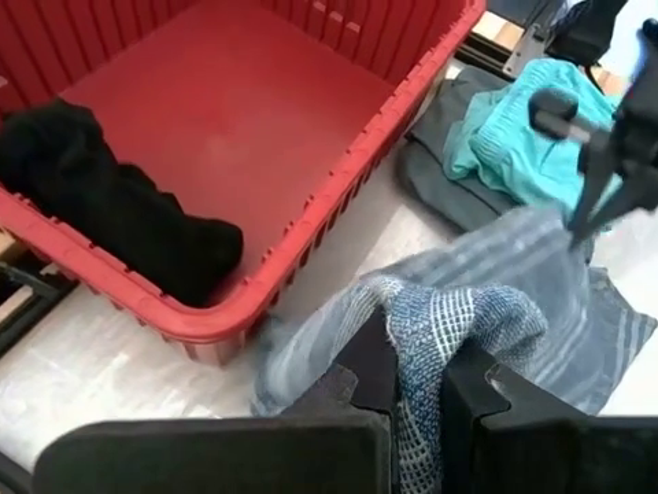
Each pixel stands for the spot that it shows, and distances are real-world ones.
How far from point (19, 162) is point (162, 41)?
0.406 metres

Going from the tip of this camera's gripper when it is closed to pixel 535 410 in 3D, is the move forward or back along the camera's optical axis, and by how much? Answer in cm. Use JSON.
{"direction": "back", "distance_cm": 5.2}

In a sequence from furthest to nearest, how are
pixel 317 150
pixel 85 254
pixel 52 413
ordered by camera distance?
pixel 317 150, pixel 52 413, pixel 85 254

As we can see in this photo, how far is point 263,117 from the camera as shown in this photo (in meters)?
0.660

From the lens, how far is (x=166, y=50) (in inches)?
27.49

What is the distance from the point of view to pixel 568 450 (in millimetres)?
35

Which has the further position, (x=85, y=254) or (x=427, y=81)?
(x=427, y=81)

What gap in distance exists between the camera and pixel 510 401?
6.0 cm

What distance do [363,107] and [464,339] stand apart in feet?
2.148

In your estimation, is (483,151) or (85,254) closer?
(85,254)

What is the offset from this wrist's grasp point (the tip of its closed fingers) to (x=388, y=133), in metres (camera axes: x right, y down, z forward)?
(0.041, -0.131, 0.326)

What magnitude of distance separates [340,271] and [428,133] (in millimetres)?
245

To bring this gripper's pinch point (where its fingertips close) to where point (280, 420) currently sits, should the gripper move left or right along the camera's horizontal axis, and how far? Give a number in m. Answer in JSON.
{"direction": "left", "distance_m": 0.023}

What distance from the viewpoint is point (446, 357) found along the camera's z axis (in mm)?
75

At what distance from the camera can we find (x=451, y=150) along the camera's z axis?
0.606 metres

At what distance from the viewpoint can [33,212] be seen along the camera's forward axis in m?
0.326

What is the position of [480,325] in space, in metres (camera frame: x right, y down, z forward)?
(0.031, 0.016, 0.087)

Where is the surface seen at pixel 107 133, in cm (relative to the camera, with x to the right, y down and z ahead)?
(-29.2, -15.0, 61.2)

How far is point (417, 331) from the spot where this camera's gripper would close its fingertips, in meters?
0.023

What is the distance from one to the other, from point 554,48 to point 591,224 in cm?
49.7

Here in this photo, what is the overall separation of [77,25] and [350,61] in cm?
38.7

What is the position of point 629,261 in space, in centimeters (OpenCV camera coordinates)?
(45.5, 2.2, 63.3)

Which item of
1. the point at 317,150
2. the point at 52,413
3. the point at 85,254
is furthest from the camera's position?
the point at 317,150

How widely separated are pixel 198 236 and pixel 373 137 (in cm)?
21.0

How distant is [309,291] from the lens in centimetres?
56.1

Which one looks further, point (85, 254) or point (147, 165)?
point (147, 165)

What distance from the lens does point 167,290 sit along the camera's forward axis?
42.7 centimetres
